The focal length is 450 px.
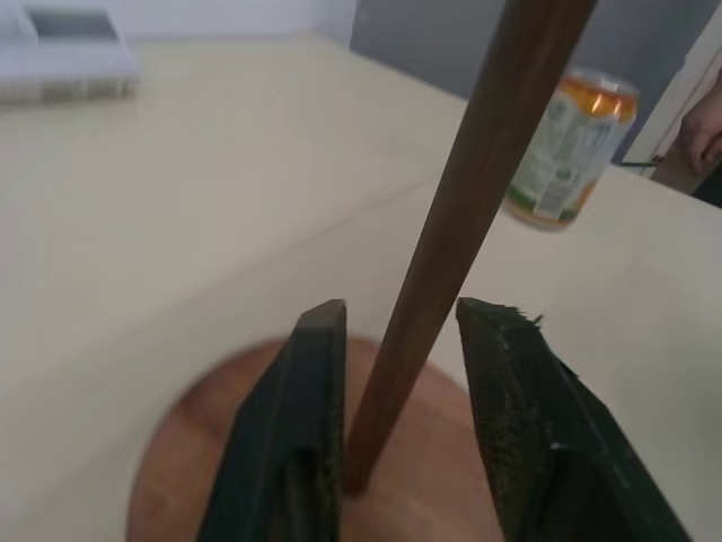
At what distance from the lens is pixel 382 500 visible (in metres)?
0.13

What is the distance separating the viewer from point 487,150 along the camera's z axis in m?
0.07

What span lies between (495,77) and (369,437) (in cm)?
9.7

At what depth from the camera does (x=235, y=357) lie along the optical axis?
16.2cm

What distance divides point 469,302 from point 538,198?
25.8cm

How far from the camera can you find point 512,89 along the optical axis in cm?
6.7

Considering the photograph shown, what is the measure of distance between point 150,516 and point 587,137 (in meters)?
0.31

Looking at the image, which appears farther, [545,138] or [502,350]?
[545,138]

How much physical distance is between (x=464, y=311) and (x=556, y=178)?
25.8 centimetres

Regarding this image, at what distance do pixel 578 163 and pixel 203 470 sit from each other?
0.29 m

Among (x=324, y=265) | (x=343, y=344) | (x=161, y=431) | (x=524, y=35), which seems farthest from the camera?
(x=324, y=265)

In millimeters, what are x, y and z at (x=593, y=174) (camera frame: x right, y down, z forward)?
(164, -69, 309)

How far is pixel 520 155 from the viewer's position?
0.07 m

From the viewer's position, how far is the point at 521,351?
0.07 meters

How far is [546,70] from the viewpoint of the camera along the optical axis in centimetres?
6.5

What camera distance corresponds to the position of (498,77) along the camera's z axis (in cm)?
6.7

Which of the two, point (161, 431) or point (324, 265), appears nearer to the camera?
point (161, 431)

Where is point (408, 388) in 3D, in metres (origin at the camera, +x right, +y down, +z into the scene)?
(0.012, 0.028, 0.108)

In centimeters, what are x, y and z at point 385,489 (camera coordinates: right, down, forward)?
(0.7, 6.5, 13.2)

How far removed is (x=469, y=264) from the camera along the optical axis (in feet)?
0.26

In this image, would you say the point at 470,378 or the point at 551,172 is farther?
the point at 551,172

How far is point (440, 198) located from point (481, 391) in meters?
0.04

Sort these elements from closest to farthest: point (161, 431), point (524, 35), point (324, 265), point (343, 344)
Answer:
point (524, 35) < point (343, 344) < point (161, 431) < point (324, 265)
